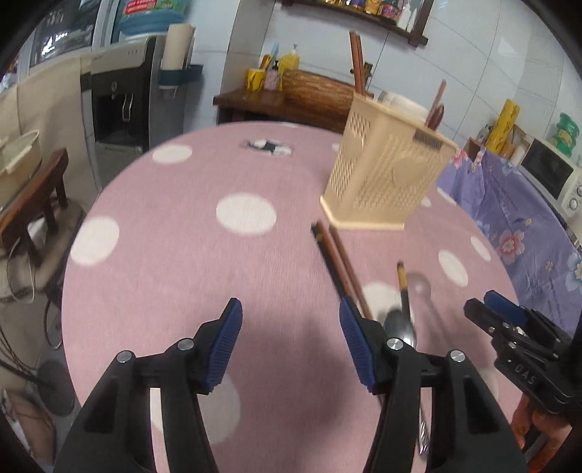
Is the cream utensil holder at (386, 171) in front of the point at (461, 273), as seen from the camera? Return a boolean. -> true
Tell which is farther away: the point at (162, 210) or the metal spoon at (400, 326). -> point at (162, 210)
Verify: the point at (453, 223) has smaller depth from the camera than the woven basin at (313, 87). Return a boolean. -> true
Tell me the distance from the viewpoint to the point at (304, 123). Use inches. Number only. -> 27.4
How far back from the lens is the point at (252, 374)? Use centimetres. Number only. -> 14.1
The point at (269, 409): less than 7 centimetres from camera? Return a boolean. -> false
